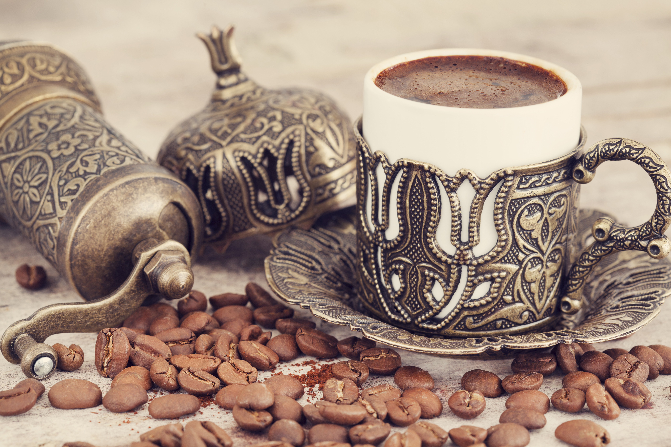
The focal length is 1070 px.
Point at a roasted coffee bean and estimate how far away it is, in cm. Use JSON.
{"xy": [111, 352], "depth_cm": 24.6}
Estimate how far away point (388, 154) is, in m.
0.239
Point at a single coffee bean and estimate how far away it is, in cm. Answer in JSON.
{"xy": [75, 394], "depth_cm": 23.6}
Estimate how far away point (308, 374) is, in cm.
24.8
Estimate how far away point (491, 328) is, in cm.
24.7
